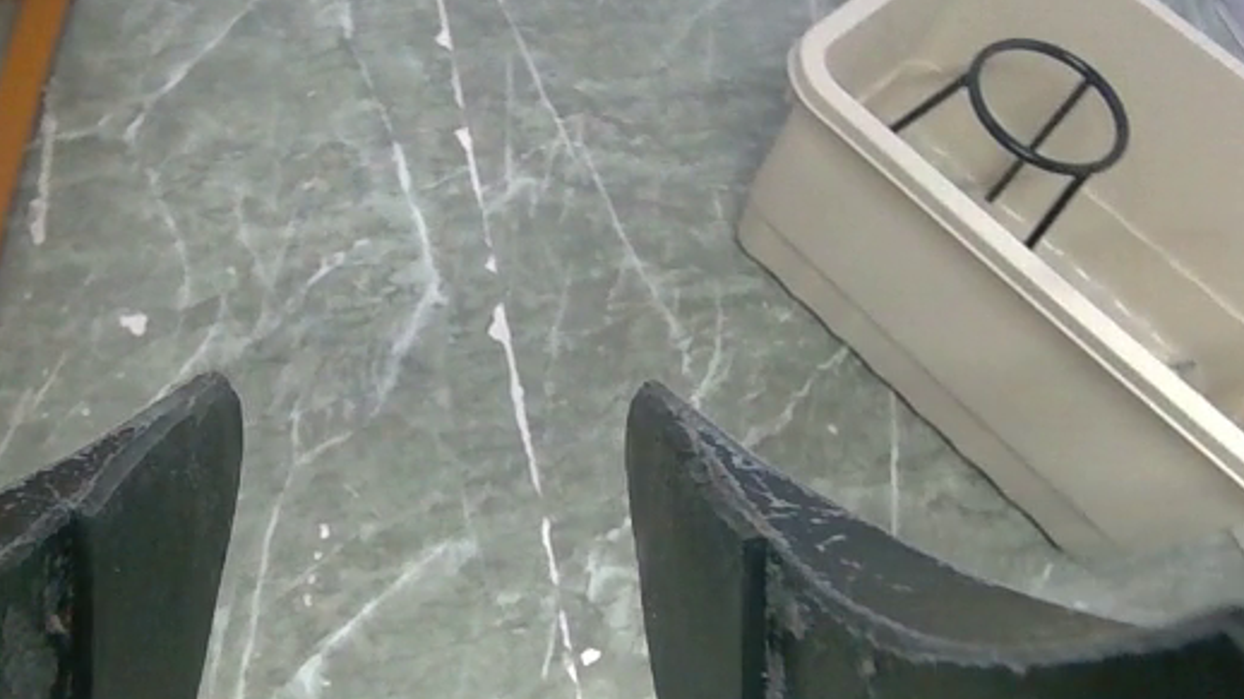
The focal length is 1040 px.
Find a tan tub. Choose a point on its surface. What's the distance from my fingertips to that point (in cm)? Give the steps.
Where the fingertips would meet: at (432, 397), depth ≈ 14.9 cm
Tan tub: at (1110, 378), depth ≈ 41.8 cm
Forward = object depth − fingertip depth = 41.8 − 14.9 = 26.9 cm
Right of the fingertips ≈ 26.5 cm
Down from the fingertips ≈ 2.4 cm
Distance = √(forward² + right² + down²) = √(26.9² + 26.5² + 2.4²) = 37.8 cm
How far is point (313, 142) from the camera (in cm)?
56.6
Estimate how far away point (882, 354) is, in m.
0.533
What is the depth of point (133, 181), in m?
0.533
